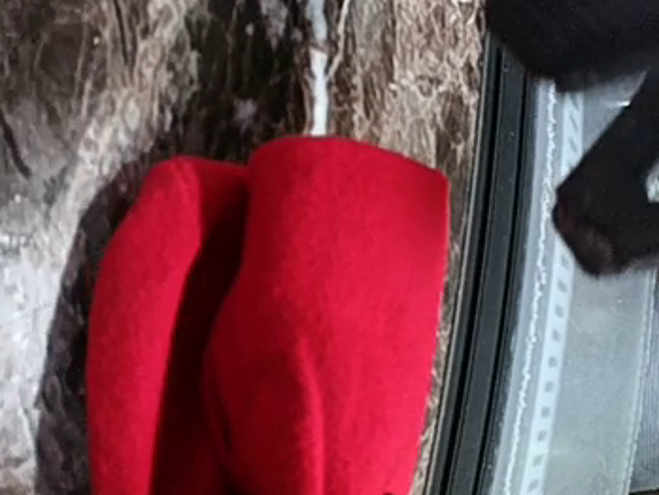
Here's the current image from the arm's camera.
Operator: Could you check if the surface at (x=506, y=31) is closer to the camera than 3 centimetres? Reply YES or NO.
Robot: NO.
Operator: Could you check if the surface at (x=474, y=333) is closer to the camera than 9 centimetres? Reply YES or NO.
Robot: NO.
Operator: Could you check if the surface at (x=495, y=242) is closer to the camera than 32 centimetres? Reply YES or NO.
Robot: YES.
